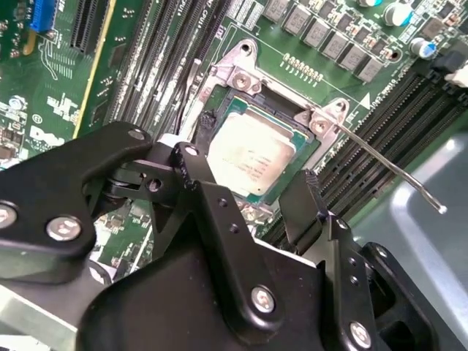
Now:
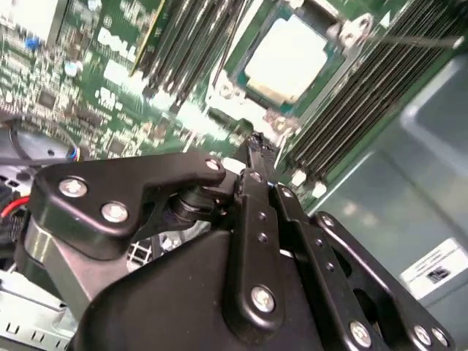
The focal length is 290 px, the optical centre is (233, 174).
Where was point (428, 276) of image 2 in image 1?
out of view
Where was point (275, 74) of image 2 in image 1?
[235, 169]
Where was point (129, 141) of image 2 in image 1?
hidden
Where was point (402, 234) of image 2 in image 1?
out of view
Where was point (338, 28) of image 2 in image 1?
[308, 115]
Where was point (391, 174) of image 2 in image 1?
hidden
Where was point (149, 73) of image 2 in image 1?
hidden
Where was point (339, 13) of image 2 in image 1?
[307, 99]
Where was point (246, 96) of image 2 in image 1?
hidden
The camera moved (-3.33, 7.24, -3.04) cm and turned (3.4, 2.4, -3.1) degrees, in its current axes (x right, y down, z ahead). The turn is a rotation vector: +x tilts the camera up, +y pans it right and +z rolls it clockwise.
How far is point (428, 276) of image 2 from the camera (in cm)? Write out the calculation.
Same point in image 1: out of view, so can't triangulate
Depth ≈ 13.7 cm
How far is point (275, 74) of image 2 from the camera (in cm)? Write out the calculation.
Same point in image 1: (235, 169)
Lens distortion: small
Without the rotation = (235, 169) rotated by (-3.4, -2.4, 3.1) degrees = (223, 186)
Shift in y = 186 - 74 = 112 px
Pixels from centre = 186 - 174 = 12 px
Depth = (focal length × move down - pixels from centre × move ahead) / shift = (290 × 7.24 - 12 × (-3.04)) / 112 = (2099.6 - (-36.48)) / 112 = 2136.08 / 112 = 19.1 cm
